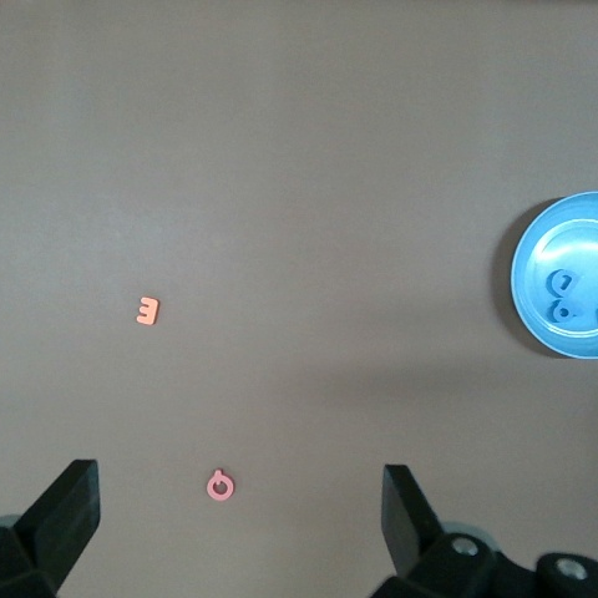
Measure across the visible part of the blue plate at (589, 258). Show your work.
Physical size ~ 19.6 cm
Edge pixels: (588, 192), (588, 358)
Apparent size = 358 - 192 = 166 px
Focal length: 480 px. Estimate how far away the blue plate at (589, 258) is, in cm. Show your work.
Depth = focal length * physical size / apparent size = 480 * 19.6 / 166 = 56.7 cm
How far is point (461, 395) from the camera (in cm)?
60.0
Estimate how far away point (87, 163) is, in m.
0.582
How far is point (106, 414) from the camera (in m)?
0.603
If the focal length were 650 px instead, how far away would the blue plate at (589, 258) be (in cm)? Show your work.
Depth = focal length * physical size / apparent size = 650 * 19.6 / 166 = 76.7 cm
